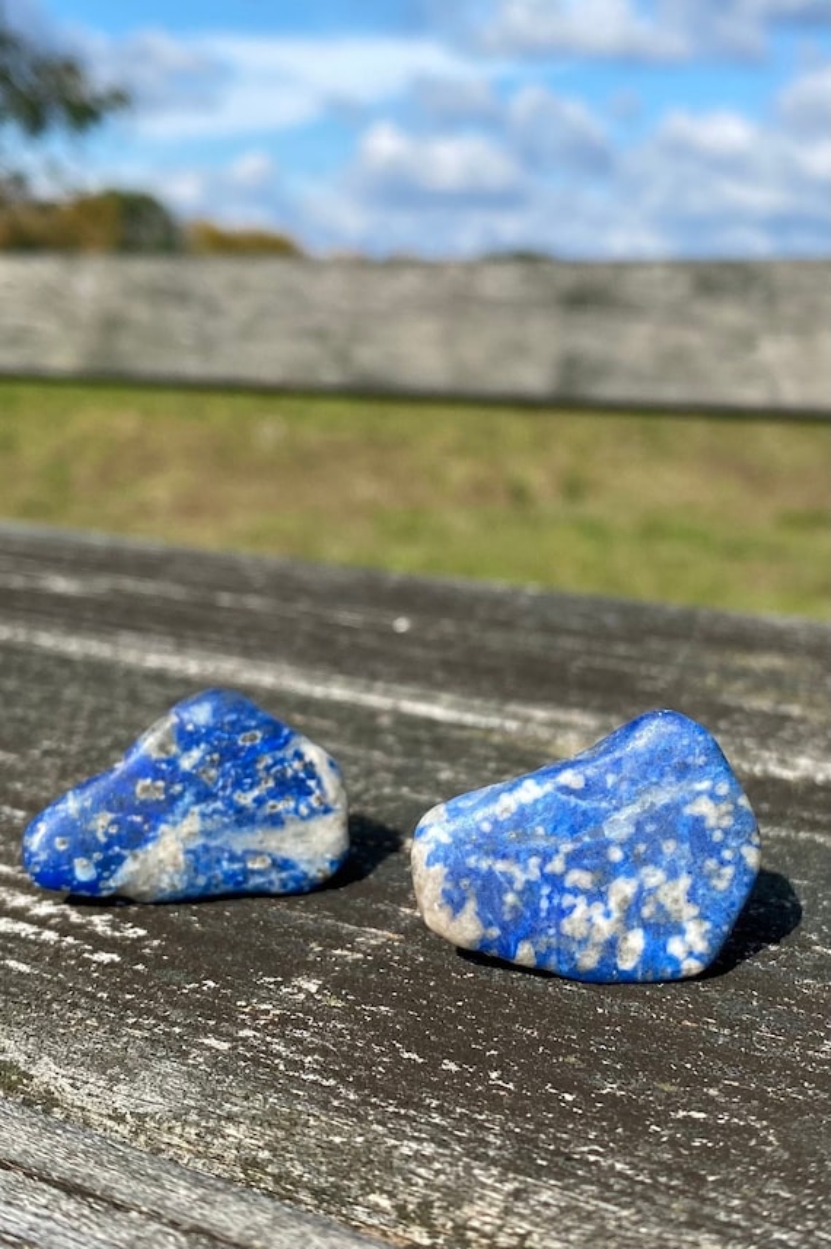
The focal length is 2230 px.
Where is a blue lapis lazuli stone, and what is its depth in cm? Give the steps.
Location: (597, 857)
Edge pixels: (416, 895), (754, 825)
Size in the image = sqrt((754 - 416)^2 + (895 - 825)^2) = 345 px
Real size: about 2.9 cm
Distance from the camera = focal length * real size / size in the image = 2230 * 2.9 / 345 = 18.7 cm
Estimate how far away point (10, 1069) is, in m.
0.171
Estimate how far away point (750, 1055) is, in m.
0.173
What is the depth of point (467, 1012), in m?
0.178
